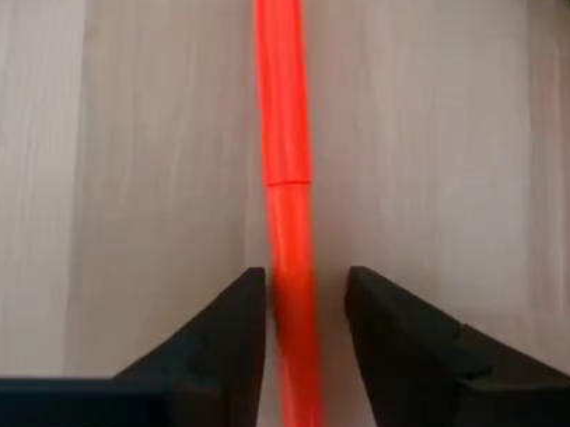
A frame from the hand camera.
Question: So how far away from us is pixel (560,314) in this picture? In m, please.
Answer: 0.099

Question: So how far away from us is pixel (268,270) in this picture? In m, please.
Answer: 0.105

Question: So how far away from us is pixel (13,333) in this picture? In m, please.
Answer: 0.109

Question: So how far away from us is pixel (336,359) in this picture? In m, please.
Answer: 0.102

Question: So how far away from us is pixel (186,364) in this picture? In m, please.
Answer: 0.061

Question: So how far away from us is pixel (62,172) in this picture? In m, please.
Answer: 0.111

